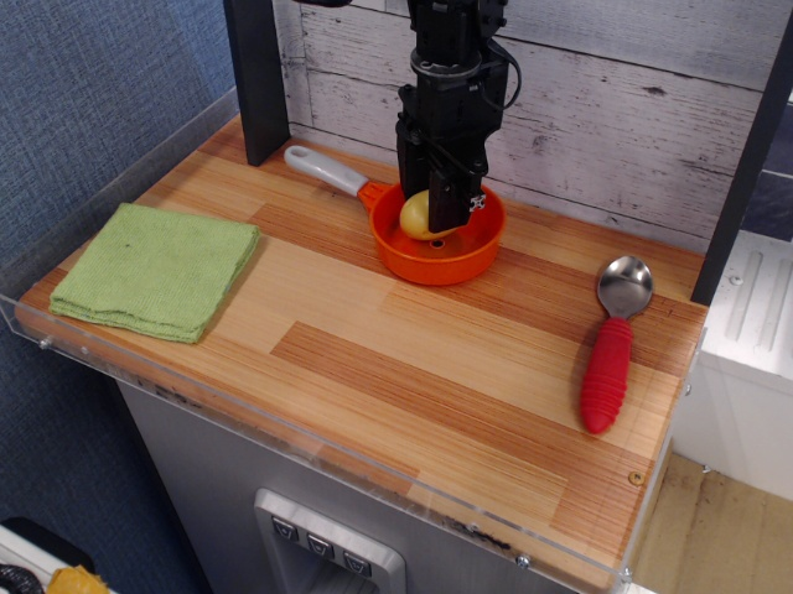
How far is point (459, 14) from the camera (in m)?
0.392
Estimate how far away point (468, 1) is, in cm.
39.6
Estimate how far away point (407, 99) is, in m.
0.476
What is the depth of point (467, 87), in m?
0.428
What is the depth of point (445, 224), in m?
0.480
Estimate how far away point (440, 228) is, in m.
0.475
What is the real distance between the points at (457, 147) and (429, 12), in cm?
7.7
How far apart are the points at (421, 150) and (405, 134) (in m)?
0.014
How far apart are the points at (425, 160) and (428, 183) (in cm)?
2.0
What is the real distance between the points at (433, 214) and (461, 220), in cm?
2.2
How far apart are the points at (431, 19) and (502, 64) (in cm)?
5.2
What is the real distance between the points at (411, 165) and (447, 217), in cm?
4.6
